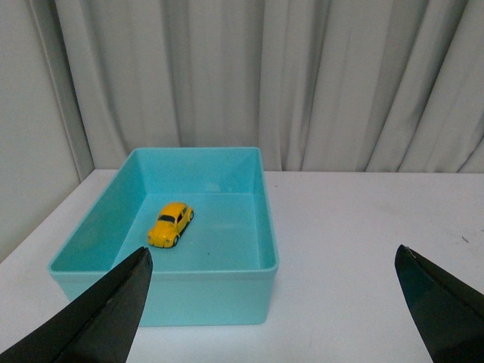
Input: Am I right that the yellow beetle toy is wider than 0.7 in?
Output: yes
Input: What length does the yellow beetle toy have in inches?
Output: 3.2
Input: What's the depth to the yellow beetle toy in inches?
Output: 18.1
